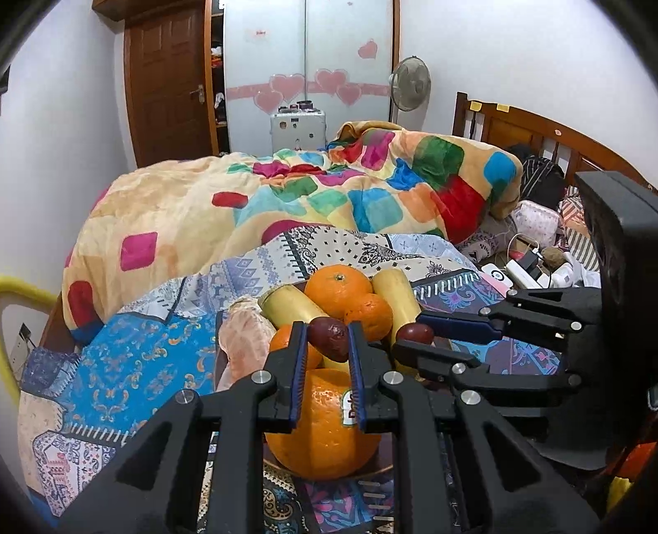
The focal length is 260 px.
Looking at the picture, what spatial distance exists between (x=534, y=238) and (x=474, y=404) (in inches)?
36.65

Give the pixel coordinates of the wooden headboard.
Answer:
[535,126]

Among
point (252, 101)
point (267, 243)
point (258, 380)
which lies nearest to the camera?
point (258, 380)

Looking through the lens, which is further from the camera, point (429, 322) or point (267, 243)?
point (267, 243)

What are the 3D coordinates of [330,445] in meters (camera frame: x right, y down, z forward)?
(0.001, 0.084, 0.098)

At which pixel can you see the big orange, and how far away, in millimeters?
(324,432), 101 millimeters

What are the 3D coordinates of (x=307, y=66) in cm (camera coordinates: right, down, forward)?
(-16.3, -151.3, 147.2)

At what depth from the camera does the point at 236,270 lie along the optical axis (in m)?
0.376

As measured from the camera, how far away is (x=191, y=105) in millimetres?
1743

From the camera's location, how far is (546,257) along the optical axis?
60.4cm

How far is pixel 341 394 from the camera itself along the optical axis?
115 mm

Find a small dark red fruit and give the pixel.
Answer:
[329, 336]

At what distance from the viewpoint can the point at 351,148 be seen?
0.962 m

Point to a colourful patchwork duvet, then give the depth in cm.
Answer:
(329, 193), 55.6 cm

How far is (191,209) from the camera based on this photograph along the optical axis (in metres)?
0.469

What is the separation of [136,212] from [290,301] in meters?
0.510

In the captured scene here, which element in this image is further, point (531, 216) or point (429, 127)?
point (429, 127)

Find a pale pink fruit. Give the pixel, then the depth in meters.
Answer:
(246,341), 0.170 meters

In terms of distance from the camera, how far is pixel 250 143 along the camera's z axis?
1.710 m

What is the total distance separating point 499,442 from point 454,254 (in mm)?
516

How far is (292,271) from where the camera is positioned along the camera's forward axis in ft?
1.191

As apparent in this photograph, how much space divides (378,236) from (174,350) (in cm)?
39.2
